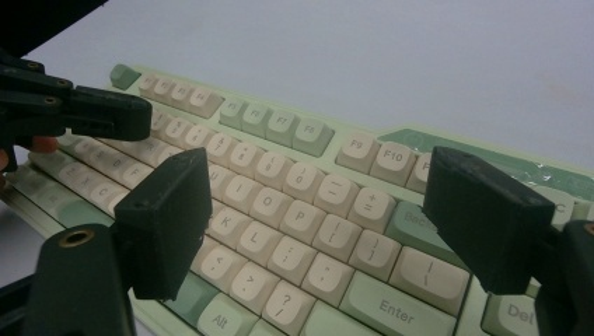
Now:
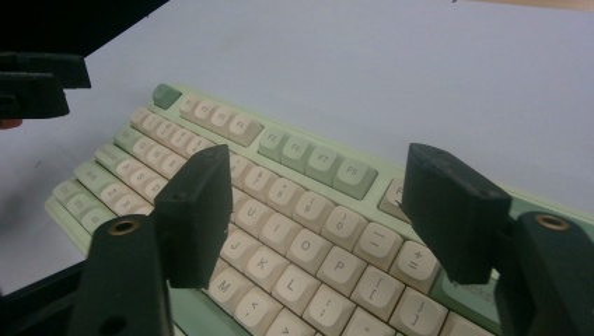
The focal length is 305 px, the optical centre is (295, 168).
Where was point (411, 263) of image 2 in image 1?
[366, 206]
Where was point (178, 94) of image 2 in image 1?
[137, 74]
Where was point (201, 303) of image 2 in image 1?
hidden
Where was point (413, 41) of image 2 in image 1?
[369, 17]
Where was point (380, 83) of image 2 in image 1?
[338, 56]
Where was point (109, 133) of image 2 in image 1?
hidden
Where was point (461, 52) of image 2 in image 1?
[413, 24]
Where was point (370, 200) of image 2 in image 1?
[328, 157]
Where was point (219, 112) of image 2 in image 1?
[179, 87]
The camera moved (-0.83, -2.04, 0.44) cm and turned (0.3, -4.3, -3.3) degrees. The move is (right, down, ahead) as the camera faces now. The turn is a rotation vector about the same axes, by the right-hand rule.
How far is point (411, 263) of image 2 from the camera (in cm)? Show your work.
Same point in image 1: (366, 206)
Lens distortion: small
Corrected for the turn = (366, 206) rotated by (-0.3, 4.3, 3.3) degrees = (388, 213)
Parallax in y = 213 - 263 = -50 px
Pixels from centre = 213 - 168 = 45 px
Depth = (focal length · move down - pixels from centre · move ahead) / parallax = (305 · (-2.04) - 45 · 0.44) / (-50) = (-622.2 - 19.8) / (-50) = -642 / (-50) = 12.8 cm
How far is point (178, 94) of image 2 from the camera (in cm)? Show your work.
Same point in image 1: (137, 74)
Lens distortion: small
Corrected for the turn = (137, 74) rotated by (-0.3, 4.3, 3.3) degrees = (171, 71)
Parallax in y = 71 - 94 = -23 px
Pixels from centre = 71 - 168 = -97 px
Depth = (focal length · move down - pixels from centre · move ahead) / parallax = (305 · (-2.04) - (-97) · 0.44) / (-23) = (-622.2 - (-42.68)) / (-23) = -579.52 / (-23) = 25.2 cm
